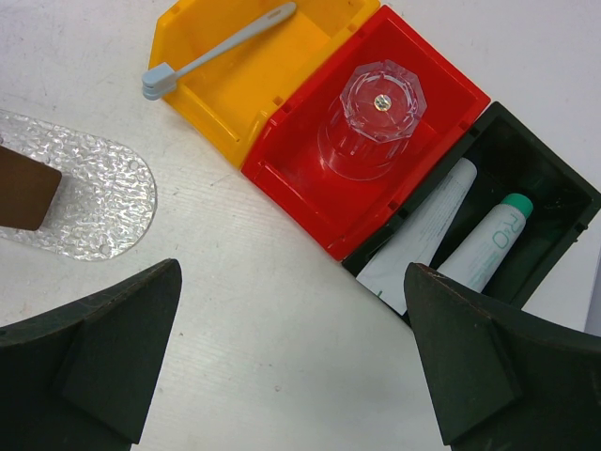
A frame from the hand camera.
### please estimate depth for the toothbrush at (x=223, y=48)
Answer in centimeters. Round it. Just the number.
34

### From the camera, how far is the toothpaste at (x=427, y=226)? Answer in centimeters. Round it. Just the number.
31

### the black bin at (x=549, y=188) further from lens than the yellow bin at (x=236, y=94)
No.

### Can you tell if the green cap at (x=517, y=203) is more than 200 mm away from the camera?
Yes.

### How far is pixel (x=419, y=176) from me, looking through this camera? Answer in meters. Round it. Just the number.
0.29

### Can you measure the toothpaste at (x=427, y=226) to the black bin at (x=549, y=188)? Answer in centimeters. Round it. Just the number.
11

